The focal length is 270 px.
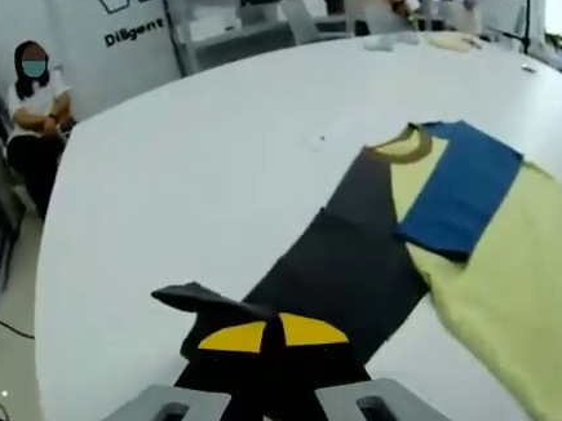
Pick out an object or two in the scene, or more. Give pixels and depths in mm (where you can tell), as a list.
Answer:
- grey sleeve (346, 258): 254 mm
- seated person (36, 96)

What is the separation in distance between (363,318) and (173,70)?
2.500m

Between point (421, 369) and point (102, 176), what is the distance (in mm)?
529

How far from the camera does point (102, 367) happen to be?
18.9cm

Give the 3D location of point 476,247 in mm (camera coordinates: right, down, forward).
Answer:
(212, 43, 242)

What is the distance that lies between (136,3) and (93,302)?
242.2 cm

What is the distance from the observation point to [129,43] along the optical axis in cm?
172.0

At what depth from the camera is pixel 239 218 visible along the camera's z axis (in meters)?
0.311

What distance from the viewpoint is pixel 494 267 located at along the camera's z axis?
0.220 m

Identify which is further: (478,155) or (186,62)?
(186,62)

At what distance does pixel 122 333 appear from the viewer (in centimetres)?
21.6

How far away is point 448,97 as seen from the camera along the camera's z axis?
505mm

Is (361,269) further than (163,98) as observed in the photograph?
No

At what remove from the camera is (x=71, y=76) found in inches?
60.97

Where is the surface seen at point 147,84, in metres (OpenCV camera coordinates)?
(-1.158, -1.088, 2.010)

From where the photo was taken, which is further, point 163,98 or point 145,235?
point 163,98

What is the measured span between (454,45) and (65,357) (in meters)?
1.553

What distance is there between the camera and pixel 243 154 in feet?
1.327
